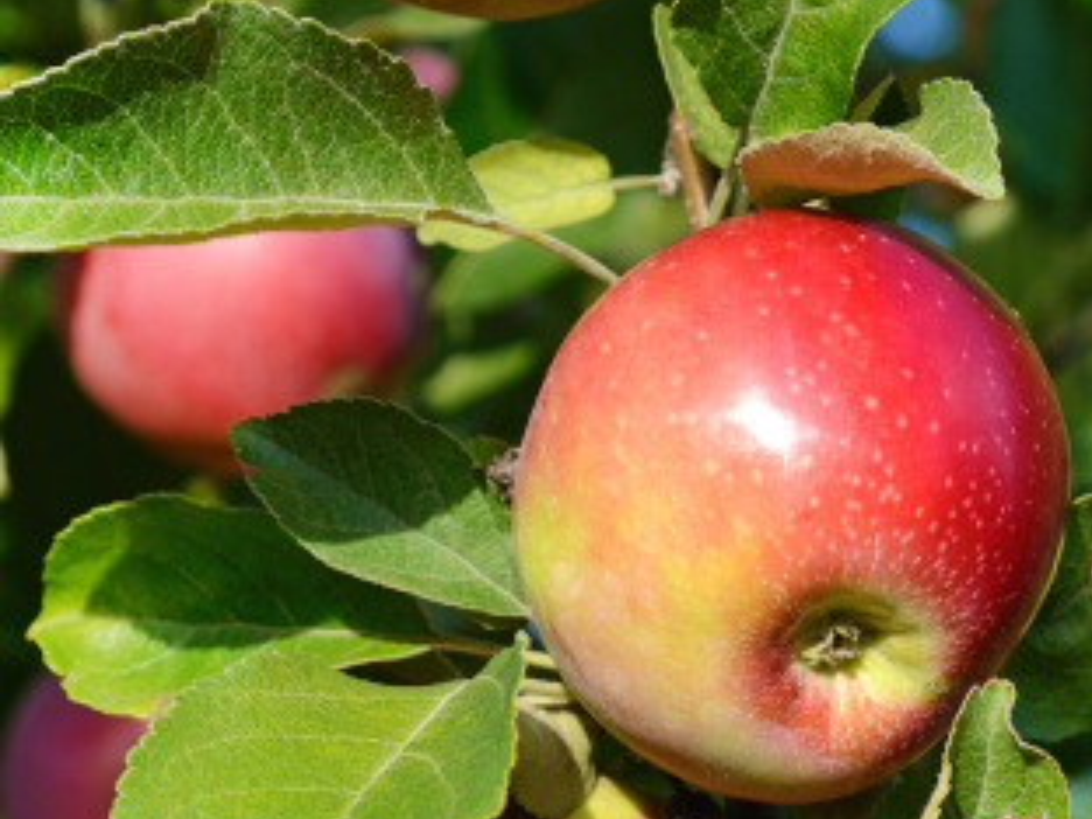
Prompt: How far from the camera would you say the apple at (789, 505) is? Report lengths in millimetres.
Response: 399 mm.

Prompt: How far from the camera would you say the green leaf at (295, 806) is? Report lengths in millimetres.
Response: 387 mm.

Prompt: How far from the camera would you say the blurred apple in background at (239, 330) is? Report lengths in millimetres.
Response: 587 mm.

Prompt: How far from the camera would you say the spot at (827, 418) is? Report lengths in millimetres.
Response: 401 mm.

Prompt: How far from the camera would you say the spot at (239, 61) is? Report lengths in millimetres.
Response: 407 mm.

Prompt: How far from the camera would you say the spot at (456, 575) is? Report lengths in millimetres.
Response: 439 mm.

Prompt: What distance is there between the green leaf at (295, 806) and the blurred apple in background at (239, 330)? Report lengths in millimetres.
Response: 219 mm.

